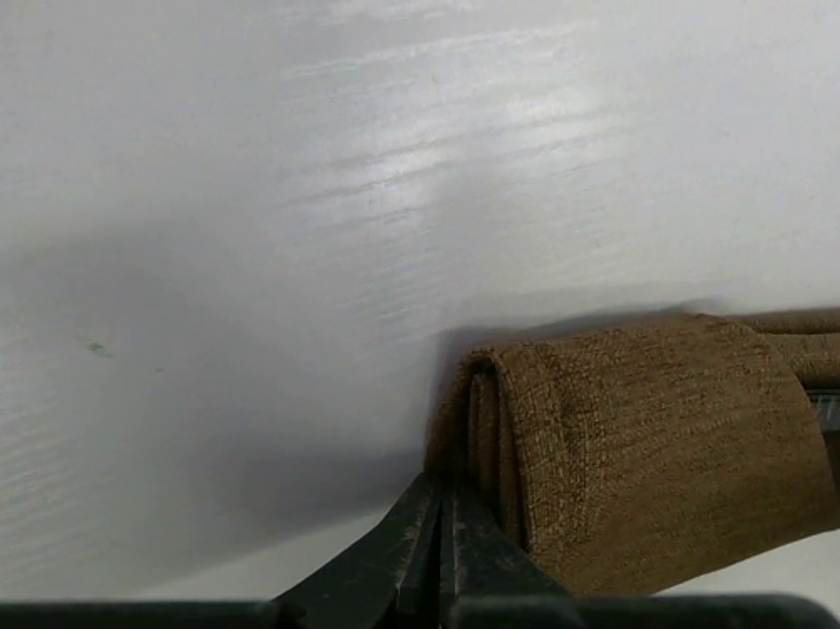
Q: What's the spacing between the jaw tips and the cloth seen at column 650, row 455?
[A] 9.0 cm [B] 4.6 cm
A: B
